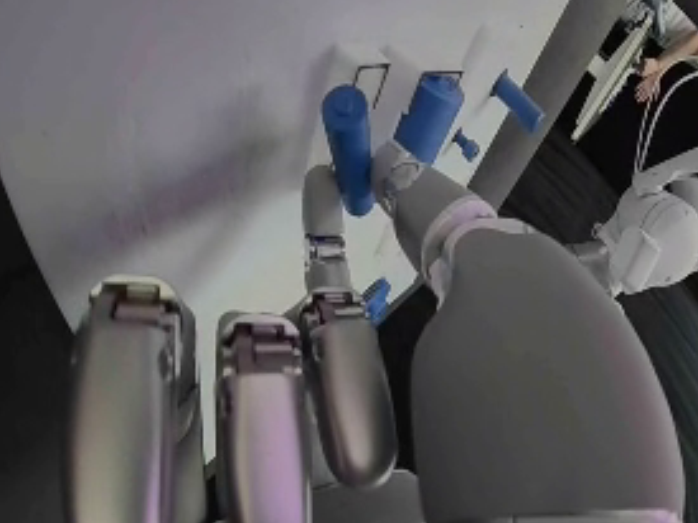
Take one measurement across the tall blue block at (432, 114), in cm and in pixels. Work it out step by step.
Physical span ≈ 2.2 cm
Endpoints: (413, 105), (454, 125)
Span in the image = √((454 − 413)² + (125 − 105)²) = 46 px
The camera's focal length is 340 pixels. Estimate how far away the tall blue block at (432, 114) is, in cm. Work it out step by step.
Depth = focal length × physical span / span in the image = 340 × 2.2 / 46 = 16.3 cm
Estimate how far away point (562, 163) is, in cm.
194.4
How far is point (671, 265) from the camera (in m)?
0.295
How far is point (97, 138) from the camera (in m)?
0.069
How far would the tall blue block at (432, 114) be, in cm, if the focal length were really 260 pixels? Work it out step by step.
Depth = focal length × physical span / span in the image = 260 × 2.2 / 46 = 12.4 cm
